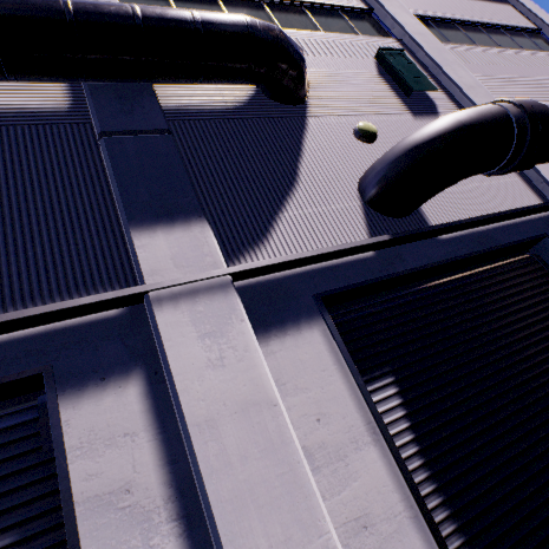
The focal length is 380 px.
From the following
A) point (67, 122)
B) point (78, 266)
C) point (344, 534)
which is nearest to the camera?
point (344, 534)

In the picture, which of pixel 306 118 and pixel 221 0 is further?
pixel 221 0

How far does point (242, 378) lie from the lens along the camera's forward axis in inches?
150

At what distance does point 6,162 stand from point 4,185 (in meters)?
0.40

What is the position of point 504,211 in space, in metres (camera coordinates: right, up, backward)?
(4.01, 1.08, -6.50)

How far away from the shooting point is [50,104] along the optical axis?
5531mm

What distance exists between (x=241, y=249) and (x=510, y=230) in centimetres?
499

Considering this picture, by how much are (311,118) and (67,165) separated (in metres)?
4.17

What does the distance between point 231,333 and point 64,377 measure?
1637 millimetres

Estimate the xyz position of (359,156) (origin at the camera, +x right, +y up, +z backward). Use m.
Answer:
(1.52, 2.10, -6.75)

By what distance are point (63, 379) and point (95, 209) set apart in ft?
7.00

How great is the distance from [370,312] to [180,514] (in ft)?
11.0

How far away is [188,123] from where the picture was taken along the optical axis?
606 cm

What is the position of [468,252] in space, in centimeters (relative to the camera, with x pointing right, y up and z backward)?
(315, 36, -608)

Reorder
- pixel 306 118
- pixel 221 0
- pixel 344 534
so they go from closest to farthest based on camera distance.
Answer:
pixel 344 534
pixel 306 118
pixel 221 0

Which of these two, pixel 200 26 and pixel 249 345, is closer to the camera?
pixel 249 345

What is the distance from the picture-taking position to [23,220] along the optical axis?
4.42m

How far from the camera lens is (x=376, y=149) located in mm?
6996

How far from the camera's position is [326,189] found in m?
6.04

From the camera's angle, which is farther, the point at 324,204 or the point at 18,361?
the point at 324,204

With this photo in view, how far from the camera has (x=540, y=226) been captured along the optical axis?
700 cm

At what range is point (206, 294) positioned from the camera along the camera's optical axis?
423 cm

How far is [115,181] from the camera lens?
4.80 m
